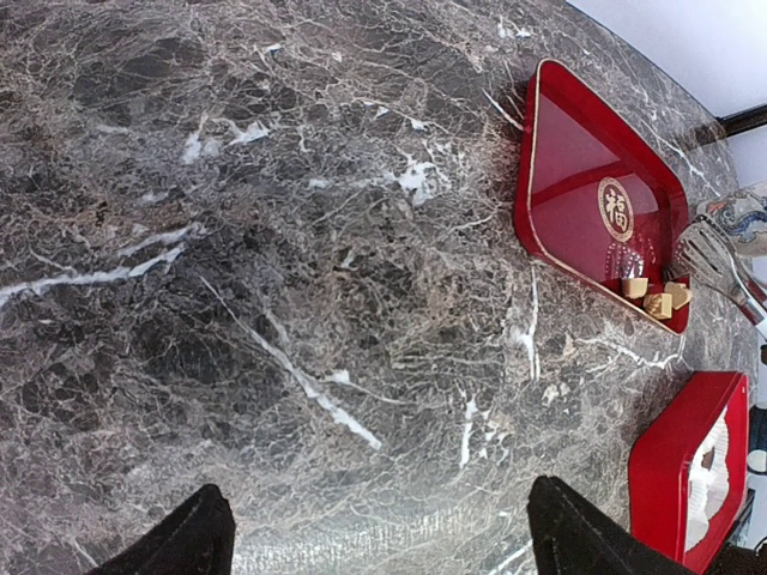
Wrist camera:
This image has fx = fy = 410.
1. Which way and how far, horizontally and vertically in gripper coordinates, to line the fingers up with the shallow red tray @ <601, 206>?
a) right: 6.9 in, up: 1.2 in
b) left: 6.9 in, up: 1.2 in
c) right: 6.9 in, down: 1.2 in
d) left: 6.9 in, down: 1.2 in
a
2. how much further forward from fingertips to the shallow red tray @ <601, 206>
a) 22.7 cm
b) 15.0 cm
a
